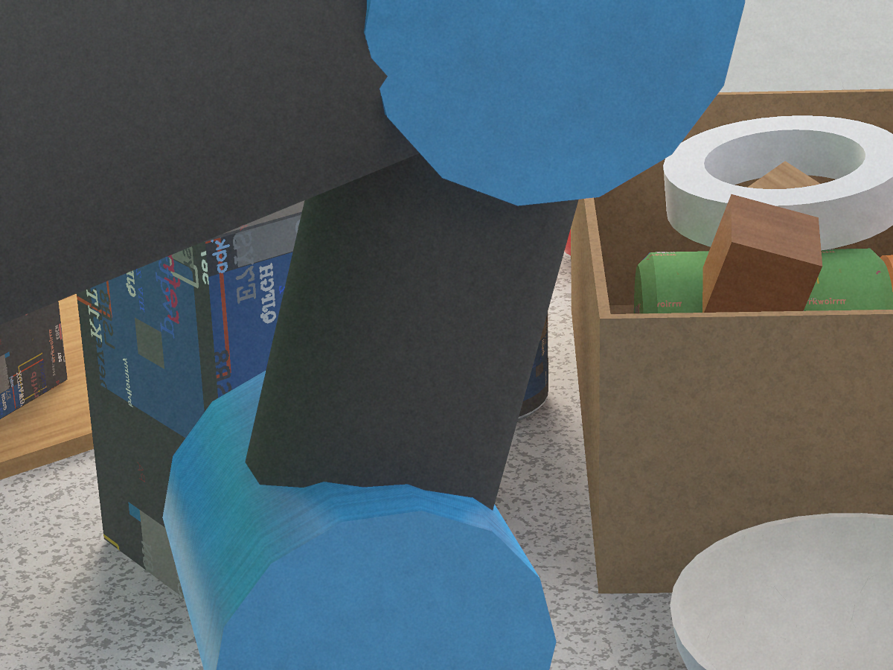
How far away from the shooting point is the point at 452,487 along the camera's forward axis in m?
0.555

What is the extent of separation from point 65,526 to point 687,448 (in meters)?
0.277

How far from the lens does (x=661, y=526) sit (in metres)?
0.757

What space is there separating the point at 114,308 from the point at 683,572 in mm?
244

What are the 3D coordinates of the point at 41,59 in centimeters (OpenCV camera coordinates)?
(-9.5, -6.4, 44.7)

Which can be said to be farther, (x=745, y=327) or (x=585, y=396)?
(x=585, y=396)

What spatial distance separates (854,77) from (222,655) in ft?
11.646

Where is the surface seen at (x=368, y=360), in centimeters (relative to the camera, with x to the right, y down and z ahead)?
(-2.2, 0.7, 53.7)

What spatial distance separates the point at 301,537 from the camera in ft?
1.743

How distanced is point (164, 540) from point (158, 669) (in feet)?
0.208

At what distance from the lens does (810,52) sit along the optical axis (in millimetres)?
4096

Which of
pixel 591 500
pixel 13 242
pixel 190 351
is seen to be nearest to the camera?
pixel 13 242

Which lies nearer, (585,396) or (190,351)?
(190,351)

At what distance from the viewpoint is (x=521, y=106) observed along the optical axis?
49.5 centimetres

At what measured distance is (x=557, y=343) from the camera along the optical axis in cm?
100.2

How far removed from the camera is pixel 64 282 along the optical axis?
18.30 inches

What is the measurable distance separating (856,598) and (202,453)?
26.9 centimetres

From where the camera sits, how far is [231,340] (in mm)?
700

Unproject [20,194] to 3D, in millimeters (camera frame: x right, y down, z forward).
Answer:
(-98, -32, 442)

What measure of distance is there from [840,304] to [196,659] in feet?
1.070

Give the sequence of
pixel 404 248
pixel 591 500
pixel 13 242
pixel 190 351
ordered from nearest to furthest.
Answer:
1. pixel 13 242
2. pixel 404 248
3. pixel 190 351
4. pixel 591 500

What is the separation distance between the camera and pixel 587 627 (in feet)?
2.452
